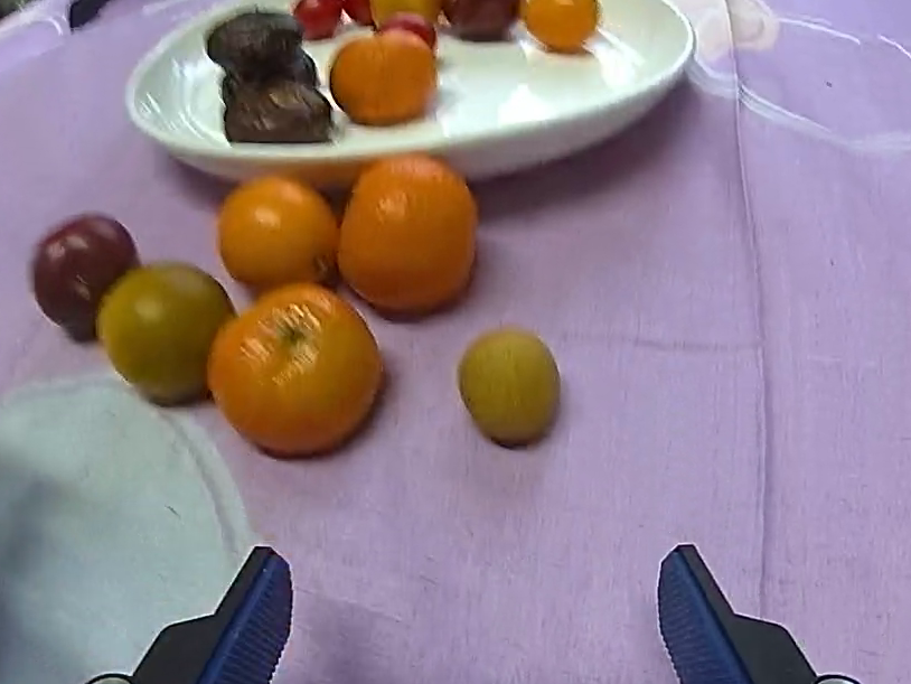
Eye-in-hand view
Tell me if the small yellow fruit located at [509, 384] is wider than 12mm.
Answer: yes
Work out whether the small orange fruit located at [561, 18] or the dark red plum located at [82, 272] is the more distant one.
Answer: the small orange fruit
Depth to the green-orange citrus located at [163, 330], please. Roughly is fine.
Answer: about 169mm
